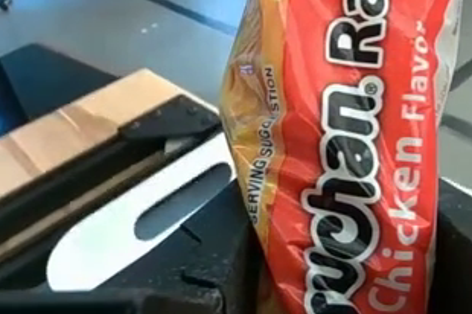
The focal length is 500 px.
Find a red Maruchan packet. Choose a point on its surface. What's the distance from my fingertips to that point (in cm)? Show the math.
Where the fingertips would meet: at (345, 191), depth ≈ 10.9 cm
Red Maruchan packet: at (340, 66), depth ≈ 7.6 cm
Forward = object depth - fingertip depth = 7.6 - 10.9 = -3.3 cm
Right of the fingertips ≈ -0.4 cm
Down from the fingertips ≈ -2.5 cm
Distance = sqrt(forward^2 + right^2 + down^2) = sqrt((-3.3)^2 + (-0.4)^2 + (-2.5)^2) = 4.2 cm
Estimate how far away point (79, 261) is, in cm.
19.6
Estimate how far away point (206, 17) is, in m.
2.613
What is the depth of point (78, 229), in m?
0.204
